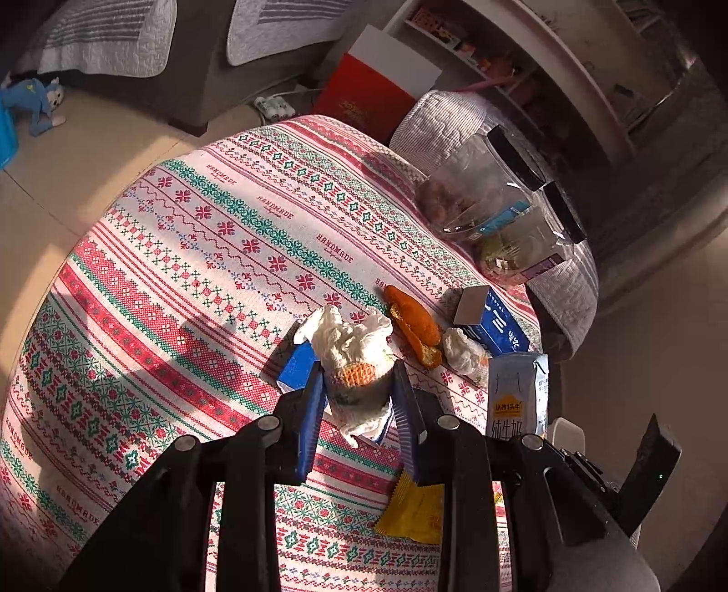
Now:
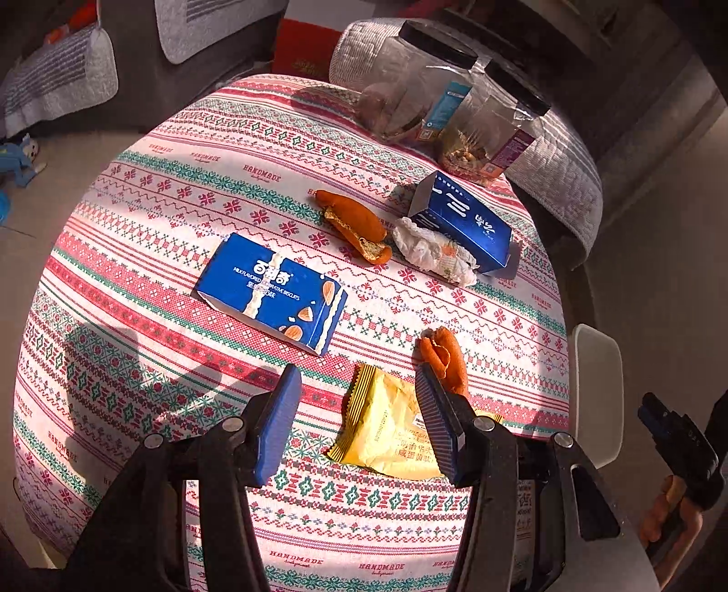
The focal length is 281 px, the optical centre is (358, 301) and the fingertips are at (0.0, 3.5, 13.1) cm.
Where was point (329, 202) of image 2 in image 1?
[398, 301]
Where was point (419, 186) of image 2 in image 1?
[466, 292]
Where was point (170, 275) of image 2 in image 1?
[234, 348]
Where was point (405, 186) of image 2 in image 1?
[454, 290]
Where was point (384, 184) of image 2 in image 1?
[439, 285]
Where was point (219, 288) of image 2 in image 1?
[293, 376]
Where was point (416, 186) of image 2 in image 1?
[462, 290]
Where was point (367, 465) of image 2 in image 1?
[406, 536]
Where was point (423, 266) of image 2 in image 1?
[461, 371]
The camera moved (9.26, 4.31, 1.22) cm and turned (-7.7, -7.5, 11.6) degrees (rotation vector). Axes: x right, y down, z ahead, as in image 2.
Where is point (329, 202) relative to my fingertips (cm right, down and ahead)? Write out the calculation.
Match in image 1: (398, 301)
Lens distortion: small
Corrected for the turn = (398, 301) rotated by (7.7, 7.5, -11.6) degrees = (432, 250)
Disparity in x = 432 - 329 = 103 px
Pixels from centre = 432 - 358 = 74 px
Depth = (focal length × move right - pixels from centre × move ahead) / disparity = (281 × 9.26 - 74 × 1.22) / 103 = (2602.06 - 90.28) / 103 = 2511.78 / 103 = 24.4 cm
Right of the camera ≈ -2.7 cm
Down from the camera ≈ -9.0 cm
Offset = (right, down, depth) - fingertips = (-2.7, -9.0, 24.4) - (0.0, 3.5, 13.1) = (-2.7, -12.5, 11.3) cm
Would closing now pinch that exact spot? no
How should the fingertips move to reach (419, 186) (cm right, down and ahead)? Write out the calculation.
Match in image 1: (466, 292)
Lens distortion: small
Corrected for the turn = (466, 292) rotated by (7.7, 7.5, -11.6) degrees = (505, 225)
Disparity in x = 505 - 419 = 86 px
Pixels from centre = 505 - 358 = 147 px
Depth = (focal length × move right - pixels from centre × move ahead) / disparity = (281 × 9.26 - 147 × 1.22) / 86 = (2602.06 - 179.34) / 86 = 2422.72 / 86 = 28.2 cm
Right of the camera ≈ 6.6 cm
Down from the camera ≈ -12.5 cm
Offset = (right, down, depth) - fingertips = (6.6, -12.5, 28.2) - (0.0, 3.5, 13.1) = (6.6, -16.0, 15.1) cm
Would closing now pinch that exact spot? no
